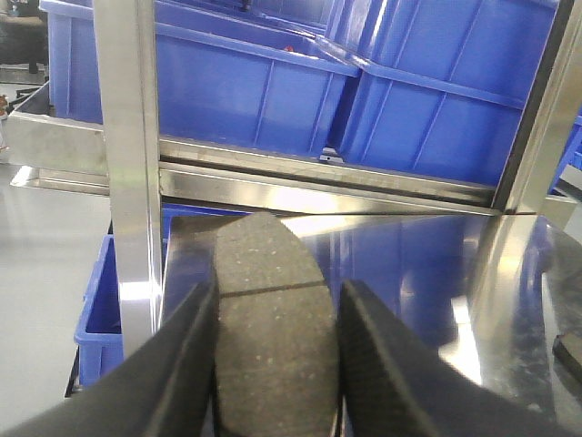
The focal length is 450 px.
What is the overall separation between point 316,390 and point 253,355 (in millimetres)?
16

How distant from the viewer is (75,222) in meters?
2.194

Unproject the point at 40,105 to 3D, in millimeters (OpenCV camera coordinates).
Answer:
(-365, -142, 687)

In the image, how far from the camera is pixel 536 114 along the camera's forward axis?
68.5 centimetres

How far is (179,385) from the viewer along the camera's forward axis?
0.246 feet

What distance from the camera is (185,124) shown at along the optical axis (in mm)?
723

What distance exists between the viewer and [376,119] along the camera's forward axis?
0.738 m

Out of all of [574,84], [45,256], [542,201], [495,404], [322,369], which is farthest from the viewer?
[45,256]

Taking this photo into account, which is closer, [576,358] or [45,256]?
[576,358]

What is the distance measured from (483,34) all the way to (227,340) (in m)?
0.741

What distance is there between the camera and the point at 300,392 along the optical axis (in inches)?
3.81

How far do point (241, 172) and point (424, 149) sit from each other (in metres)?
0.328

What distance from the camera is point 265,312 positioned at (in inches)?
4.12

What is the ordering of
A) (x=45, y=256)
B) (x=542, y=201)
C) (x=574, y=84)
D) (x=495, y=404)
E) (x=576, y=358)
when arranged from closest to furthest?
(x=495, y=404), (x=576, y=358), (x=574, y=84), (x=542, y=201), (x=45, y=256)

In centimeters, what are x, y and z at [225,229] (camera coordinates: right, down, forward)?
(-1.6, 0.9, 13.2)

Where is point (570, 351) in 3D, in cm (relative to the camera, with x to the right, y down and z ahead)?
(28.5, 15.0, 44.1)

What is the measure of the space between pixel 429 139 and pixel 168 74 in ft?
1.457

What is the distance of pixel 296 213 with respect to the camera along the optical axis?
0.687 m

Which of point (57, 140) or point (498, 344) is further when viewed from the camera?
point (57, 140)

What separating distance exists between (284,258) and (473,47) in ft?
2.335

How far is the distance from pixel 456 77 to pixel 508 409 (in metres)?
0.745

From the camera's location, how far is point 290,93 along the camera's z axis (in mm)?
729

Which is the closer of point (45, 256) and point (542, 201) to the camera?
point (542, 201)
